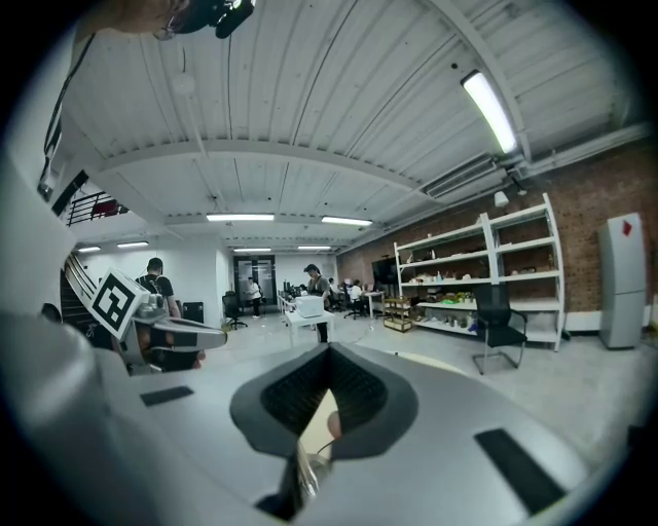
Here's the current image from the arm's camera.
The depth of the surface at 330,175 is 2.26 m.
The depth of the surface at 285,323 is 4.50 m.
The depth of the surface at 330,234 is 5.19 m.
